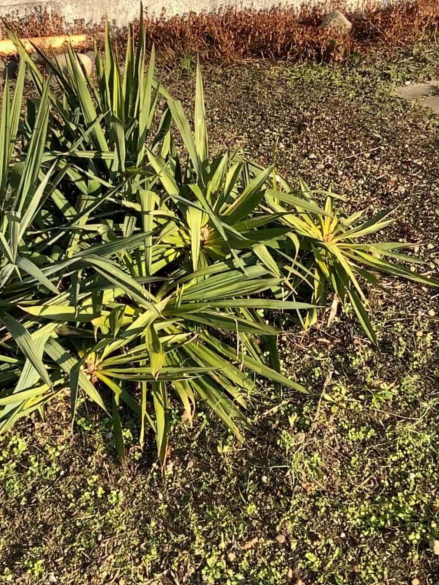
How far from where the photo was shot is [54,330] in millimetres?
1951

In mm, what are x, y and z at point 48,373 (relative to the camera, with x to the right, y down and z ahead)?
(-519, 245, 2081)

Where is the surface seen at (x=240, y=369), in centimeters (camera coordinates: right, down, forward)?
(6, 23, 206)

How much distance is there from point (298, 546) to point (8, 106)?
1446 mm

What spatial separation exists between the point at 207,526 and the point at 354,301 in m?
0.99

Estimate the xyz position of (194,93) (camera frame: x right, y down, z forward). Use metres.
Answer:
(-0.09, -0.73, 2.54)

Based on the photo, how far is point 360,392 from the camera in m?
2.01

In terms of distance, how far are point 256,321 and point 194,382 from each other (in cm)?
40

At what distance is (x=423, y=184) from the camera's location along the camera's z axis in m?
3.20

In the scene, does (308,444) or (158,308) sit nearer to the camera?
(308,444)

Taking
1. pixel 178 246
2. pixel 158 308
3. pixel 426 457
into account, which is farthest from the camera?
pixel 178 246

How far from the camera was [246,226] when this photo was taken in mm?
2321

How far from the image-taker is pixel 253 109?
4.20 metres

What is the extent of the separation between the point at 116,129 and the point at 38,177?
0.36 meters

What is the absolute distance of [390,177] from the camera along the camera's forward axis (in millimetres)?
3277

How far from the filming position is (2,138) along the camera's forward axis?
201cm

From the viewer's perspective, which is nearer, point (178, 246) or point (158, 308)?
point (158, 308)

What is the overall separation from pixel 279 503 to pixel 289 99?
3.20 m

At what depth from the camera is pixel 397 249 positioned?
2674 millimetres

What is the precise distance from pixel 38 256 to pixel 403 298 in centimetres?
123

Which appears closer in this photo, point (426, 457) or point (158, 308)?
point (426, 457)

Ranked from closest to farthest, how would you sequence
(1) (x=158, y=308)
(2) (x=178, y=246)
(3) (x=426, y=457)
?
(3) (x=426, y=457) < (1) (x=158, y=308) < (2) (x=178, y=246)

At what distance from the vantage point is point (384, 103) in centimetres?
435
